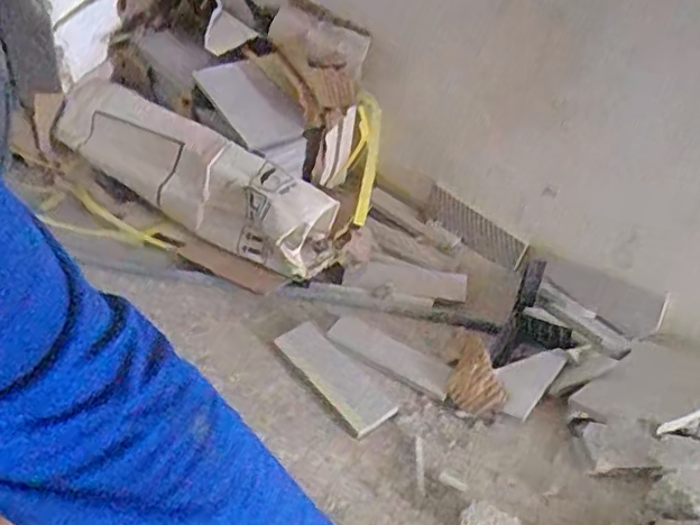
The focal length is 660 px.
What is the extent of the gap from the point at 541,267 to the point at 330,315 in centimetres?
28.1

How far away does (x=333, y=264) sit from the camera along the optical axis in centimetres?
81.1

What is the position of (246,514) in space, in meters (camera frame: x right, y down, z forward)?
(-0.048, 0.116, 0.303)

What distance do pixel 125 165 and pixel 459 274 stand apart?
46.3 cm

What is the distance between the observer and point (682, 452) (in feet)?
2.113

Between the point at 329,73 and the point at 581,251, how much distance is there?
1.276 feet

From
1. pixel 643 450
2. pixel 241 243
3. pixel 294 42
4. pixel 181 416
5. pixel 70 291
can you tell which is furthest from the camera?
pixel 294 42

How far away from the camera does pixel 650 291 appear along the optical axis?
0.742 m

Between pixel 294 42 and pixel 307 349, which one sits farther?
pixel 294 42

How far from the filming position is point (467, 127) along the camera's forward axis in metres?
0.852

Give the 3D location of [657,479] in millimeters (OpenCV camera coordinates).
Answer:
(286, 202, 613)

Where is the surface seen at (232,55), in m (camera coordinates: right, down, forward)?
(-0.170, -0.300, 0.957)

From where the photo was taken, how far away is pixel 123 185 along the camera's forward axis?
87.3 centimetres

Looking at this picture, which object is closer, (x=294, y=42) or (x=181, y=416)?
(x=181, y=416)

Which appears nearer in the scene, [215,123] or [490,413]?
[490,413]

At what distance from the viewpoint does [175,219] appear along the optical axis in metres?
0.837

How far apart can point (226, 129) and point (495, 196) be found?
0.373 m

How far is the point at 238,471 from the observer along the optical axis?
305 millimetres

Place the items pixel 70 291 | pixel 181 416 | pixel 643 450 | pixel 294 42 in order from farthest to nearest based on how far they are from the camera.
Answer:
pixel 294 42, pixel 643 450, pixel 181 416, pixel 70 291

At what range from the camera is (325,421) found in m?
0.655

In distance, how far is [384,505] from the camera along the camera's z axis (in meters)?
0.596

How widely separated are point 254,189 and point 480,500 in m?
0.423

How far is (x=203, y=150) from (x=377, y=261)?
25.8 centimetres
